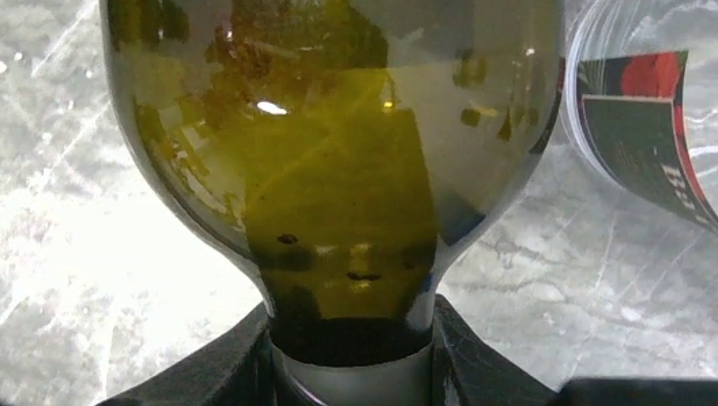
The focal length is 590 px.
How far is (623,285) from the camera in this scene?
252 millimetres

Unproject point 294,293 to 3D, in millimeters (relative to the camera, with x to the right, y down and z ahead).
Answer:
(-10, 15, 96)

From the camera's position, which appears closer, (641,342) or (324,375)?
(324,375)

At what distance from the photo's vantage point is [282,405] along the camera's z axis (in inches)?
4.22

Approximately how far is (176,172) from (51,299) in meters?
0.215

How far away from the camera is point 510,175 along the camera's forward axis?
8.7cm

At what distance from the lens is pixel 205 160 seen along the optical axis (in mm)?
86

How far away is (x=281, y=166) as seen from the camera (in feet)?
0.271

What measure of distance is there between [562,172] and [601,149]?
4.6 centimetres

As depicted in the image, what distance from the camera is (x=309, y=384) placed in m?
0.103

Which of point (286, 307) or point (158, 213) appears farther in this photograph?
point (158, 213)

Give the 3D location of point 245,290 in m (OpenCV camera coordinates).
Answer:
(-0.050, 0.039, 0.262)

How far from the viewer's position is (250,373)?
0.094 metres

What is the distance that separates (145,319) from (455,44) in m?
0.233

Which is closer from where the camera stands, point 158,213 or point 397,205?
point 397,205

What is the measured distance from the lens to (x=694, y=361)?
0.257 meters

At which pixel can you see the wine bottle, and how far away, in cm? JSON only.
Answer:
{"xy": [334, 85], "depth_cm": 7.7}

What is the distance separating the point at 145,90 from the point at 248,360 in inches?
1.76
